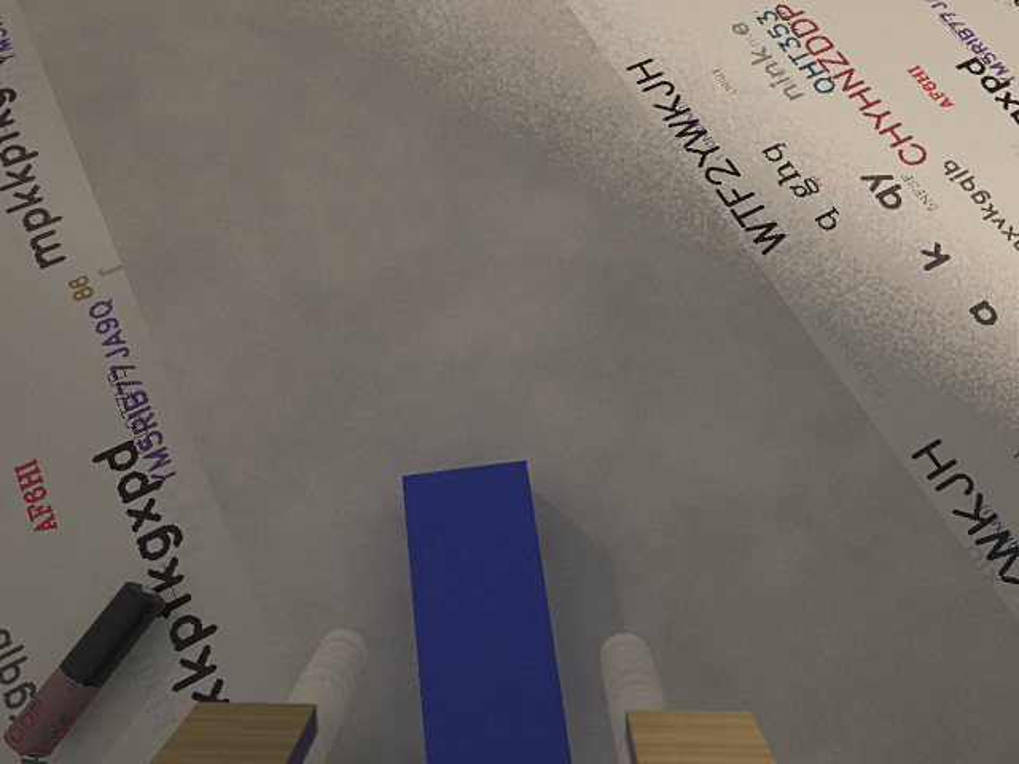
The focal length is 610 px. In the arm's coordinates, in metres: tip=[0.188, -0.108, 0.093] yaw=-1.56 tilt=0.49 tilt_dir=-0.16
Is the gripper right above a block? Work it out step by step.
Block: at (483, 619)
Spot straight below the gripper: (480, 638)
Offset right in the picture ≈ 0.001 m
Offset up in the picture ≈ 0.005 m
Picture right, in the arm's axes = (cos(yaw), sin(yaw)) = (cos(-1.56), sin(-1.56)) = (0.011, -1.000)
Picture up, in the arm's axes = (-sin(yaw), cos(yaw)) = (1.000, 0.011)
Move = offset right × picture right + offset up × picture up = 0.001 × (0.011, -1.000) + 0.005 × (1.000, 0.011) = (0.005, -0.001) m
Target = tip + move = (0.188, -0.108) + (0.005, -0.001) = (0.193, -0.109) m
Distance to move = √(0.005² + (-0.001)²) = 0.005 m
Lined up (within 0.02 m)? 0.005 < 0.02, so yes
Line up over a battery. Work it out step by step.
Battery: at (83, 670)
Spot straight below the gripper: (480, 638)
Offset right in the picture ≈ -0.118 m
Offset up in the picture ≈ -0.011 m
Picture right, in the arm's axes = (cos(yaw), sin(yaw)) = (cos(-1.56), sin(-1.56)) = (0.011, -1.000)
Picture up, in the arm's axes = (-sin(yaw), cos(yaw)) = (1.000, 0.011)
Move = offset right × picture right + offset up × picture up = -0.118 × (0.011, -1.000) + (-0.011) × (1.000, 0.011) = (-0.012, 0.118) m
Target = tip + move = (0.188, -0.108) + (-0.012, 0.118) = (0.176, 0.010) m
Distance to move = √((-0.012)² + 0.118²) = 0.119 m
Lined up before the move (within 0.02 m)? 0.119 ≥ 0.02, so no
